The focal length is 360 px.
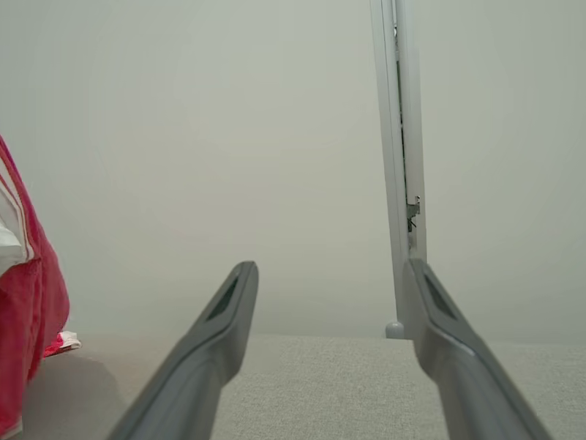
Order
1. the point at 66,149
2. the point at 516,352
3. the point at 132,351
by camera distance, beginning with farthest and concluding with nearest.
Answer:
the point at 66,149
the point at 132,351
the point at 516,352

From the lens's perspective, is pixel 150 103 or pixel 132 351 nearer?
pixel 132 351

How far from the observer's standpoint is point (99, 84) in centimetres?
79.6

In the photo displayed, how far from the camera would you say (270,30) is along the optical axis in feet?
2.144

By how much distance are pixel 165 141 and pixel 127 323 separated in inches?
19.31

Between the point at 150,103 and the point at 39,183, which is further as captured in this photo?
the point at 39,183

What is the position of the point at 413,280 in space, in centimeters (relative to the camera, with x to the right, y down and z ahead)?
(3.3, 1.7, 9.7)

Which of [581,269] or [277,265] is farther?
[277,265]

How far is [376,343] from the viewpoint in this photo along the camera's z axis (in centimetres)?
47.9

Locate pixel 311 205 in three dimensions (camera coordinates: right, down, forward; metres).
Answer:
(0.036, -0.029, 0.725)

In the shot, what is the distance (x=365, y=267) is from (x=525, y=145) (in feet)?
1.188

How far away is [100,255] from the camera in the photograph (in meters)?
0.933

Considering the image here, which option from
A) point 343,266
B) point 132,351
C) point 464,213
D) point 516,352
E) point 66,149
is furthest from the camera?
point 66,149

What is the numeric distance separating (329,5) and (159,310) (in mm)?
770

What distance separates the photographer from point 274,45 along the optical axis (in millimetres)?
659

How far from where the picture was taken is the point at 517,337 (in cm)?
66.0

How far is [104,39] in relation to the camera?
2.499 ft

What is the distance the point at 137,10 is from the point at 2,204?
597 millimetres

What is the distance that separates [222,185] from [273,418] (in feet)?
1.683

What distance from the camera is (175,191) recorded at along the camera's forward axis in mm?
814

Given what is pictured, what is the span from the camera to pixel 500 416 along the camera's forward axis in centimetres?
6.1

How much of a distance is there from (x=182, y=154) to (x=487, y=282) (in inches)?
26.02

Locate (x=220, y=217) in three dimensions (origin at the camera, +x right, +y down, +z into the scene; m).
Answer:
(-0.155, -0.007, 0.796)
